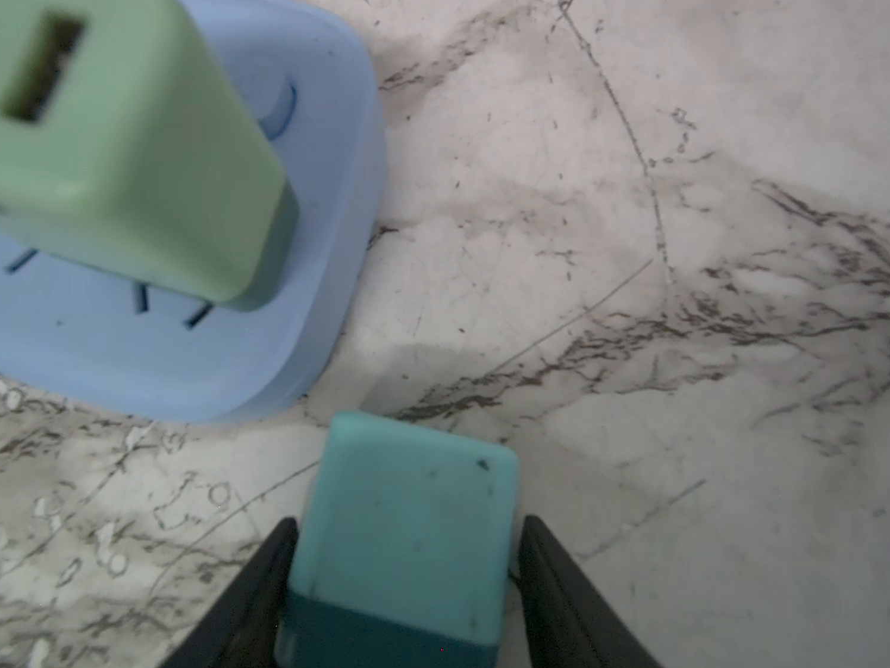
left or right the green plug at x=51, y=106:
left
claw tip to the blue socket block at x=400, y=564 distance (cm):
2.0
